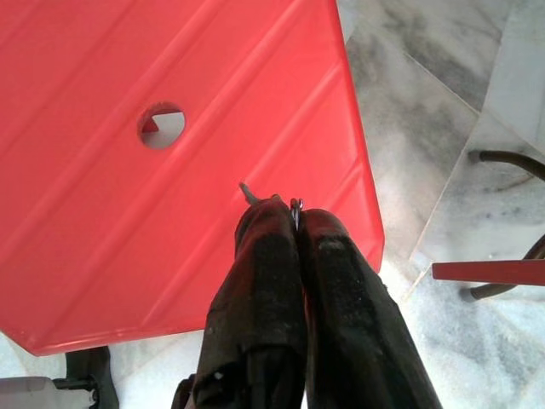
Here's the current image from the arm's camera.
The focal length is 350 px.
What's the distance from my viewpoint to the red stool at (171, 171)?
22 centimeters
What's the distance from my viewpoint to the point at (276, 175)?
22 centimeters
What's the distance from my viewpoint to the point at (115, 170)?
22 centimeters
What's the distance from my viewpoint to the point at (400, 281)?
65 centimeters
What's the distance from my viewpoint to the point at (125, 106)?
22 centimeters
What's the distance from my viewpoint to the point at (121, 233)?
21 centimeters
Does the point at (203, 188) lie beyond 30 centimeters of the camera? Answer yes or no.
No
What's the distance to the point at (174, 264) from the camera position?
21 centimeters
